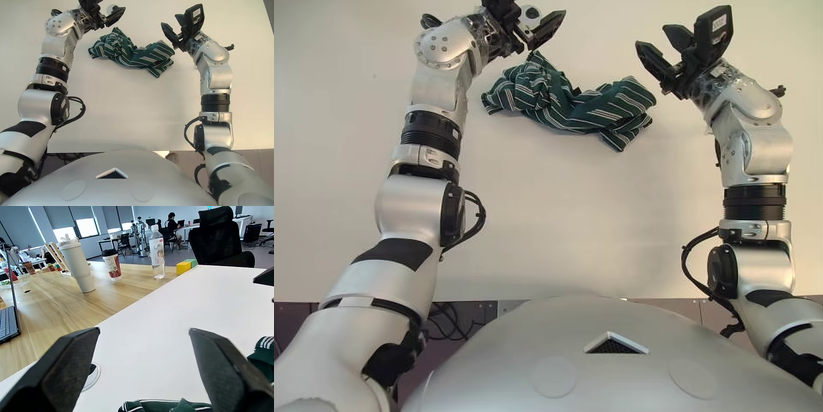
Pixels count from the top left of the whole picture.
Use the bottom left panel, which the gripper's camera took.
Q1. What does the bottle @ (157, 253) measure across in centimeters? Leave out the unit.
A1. 5.7

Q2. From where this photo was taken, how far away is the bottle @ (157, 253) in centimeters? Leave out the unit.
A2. 53.5

